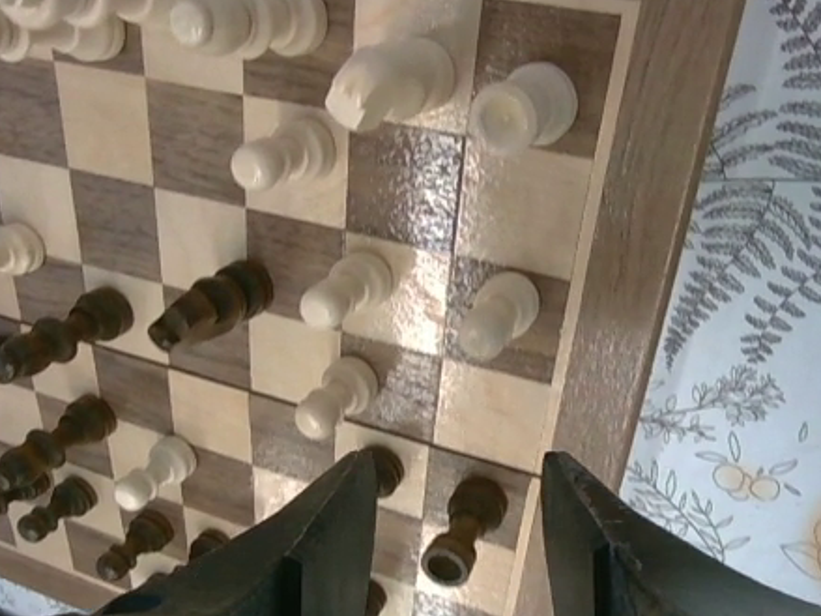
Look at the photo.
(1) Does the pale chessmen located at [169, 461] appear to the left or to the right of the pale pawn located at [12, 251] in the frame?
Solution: Right
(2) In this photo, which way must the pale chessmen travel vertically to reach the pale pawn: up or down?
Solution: Up
